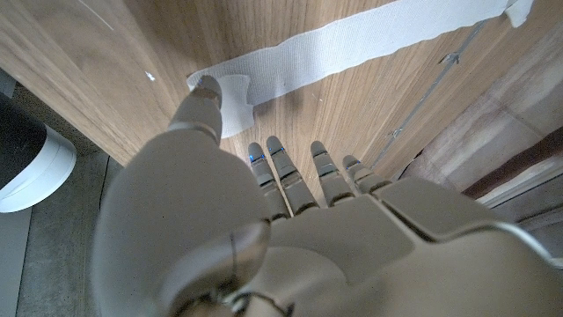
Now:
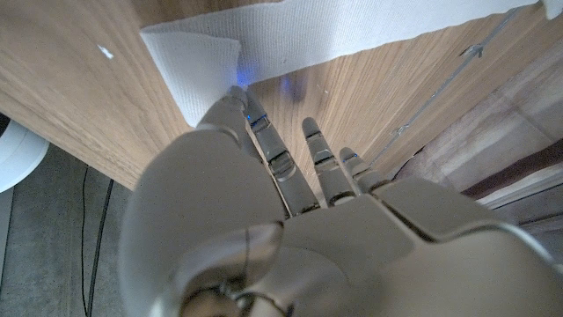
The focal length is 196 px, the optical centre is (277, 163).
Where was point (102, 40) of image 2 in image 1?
[148, 68]
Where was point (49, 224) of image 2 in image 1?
[64, 241]
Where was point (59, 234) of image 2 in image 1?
[73, 250]
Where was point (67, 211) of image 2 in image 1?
[81, 228]
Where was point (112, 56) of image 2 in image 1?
[154, 79]
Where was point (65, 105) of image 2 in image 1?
[116, 117]
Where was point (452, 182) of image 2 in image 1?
[453, 182]
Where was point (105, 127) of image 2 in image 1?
[142, 134]
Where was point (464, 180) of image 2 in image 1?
[464, 180]
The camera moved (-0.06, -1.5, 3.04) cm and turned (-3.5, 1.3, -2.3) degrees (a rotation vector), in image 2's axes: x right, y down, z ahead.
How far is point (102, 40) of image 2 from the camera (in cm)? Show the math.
Match in image 1: (148, 68)
Lens distortion: small, but non-square pixels can throw off triangulation
Depth ≈ 10.0 cm
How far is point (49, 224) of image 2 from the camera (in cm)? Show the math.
Match in image 1: (64, 241)
Lens distortion: small, but non-square pixels can throw off triangulation
Depth ≈ 90.2 cm
